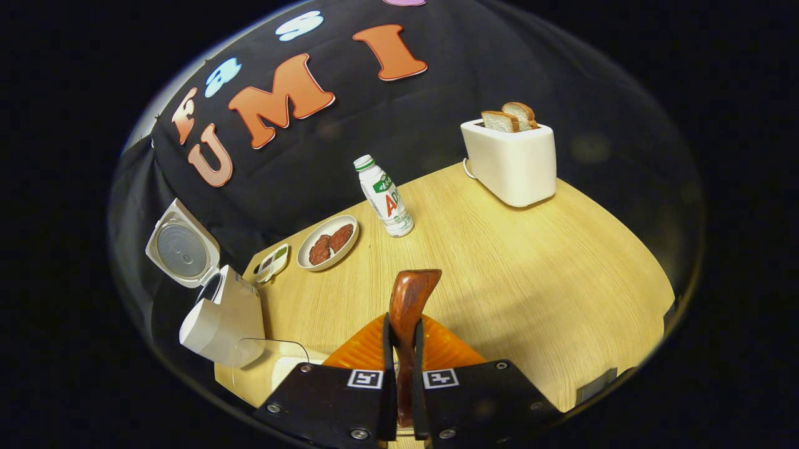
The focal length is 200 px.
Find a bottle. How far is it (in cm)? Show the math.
Position in the image: (381, 192)
Edges: (370, 203), (396, 187)
Size in pixels = sqrt((396 - 370)**2 + (203 - 187)**2) = 31 px
True size ~ 6.0 cm
Depth = focal length * true size / size in pixels = 200 * 6.0 / 31 = 38.7 cm
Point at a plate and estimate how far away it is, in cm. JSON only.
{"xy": [337, 222], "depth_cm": 58.3}
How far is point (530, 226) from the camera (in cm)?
29.1
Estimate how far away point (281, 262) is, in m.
0.549
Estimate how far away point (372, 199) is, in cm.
36.9
